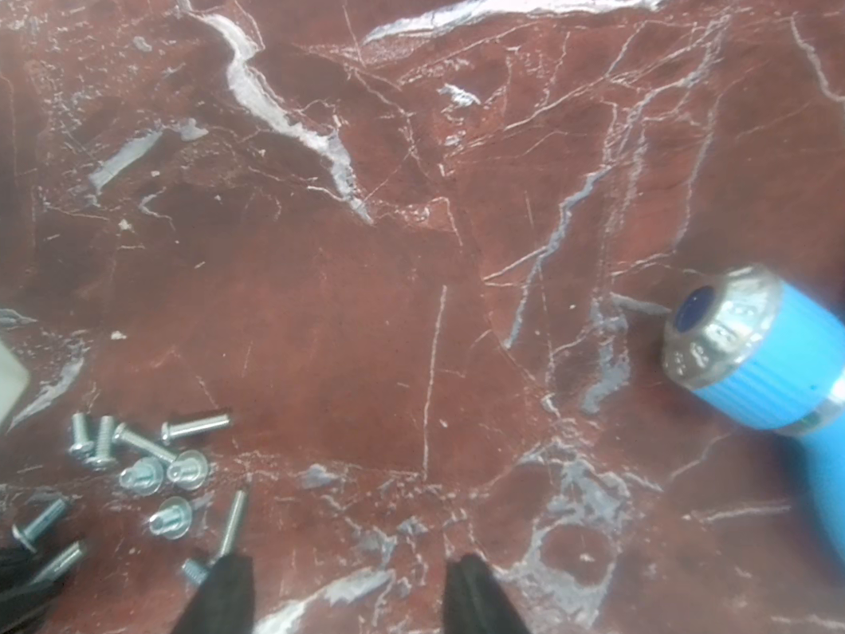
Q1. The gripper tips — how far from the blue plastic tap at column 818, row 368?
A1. 133 millimeters

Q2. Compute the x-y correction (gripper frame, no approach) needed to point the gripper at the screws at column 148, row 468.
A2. left by 67 millimeters / down by 47 millimeters

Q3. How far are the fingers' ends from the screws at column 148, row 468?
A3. 109 millimeters

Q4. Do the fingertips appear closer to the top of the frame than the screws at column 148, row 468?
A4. no

